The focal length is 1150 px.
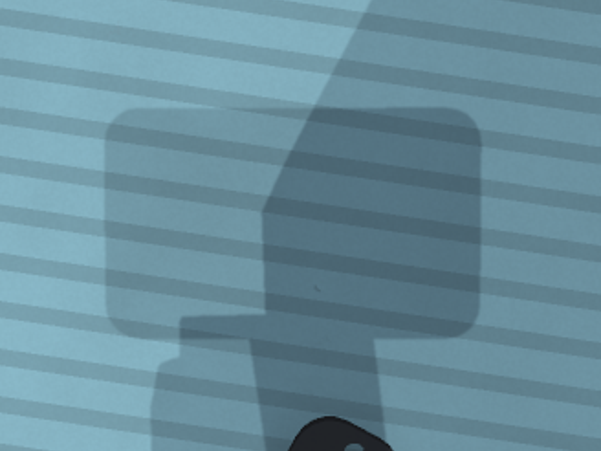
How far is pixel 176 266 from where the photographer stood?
0.218m

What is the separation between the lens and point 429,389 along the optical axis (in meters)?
0.222

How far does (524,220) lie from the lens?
0.220 meters

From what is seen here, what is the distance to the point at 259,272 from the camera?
219 millimetres

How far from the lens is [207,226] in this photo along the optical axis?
0.218 m

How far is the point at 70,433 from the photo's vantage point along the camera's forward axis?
22.1 cm

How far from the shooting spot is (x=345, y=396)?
8.73 inches
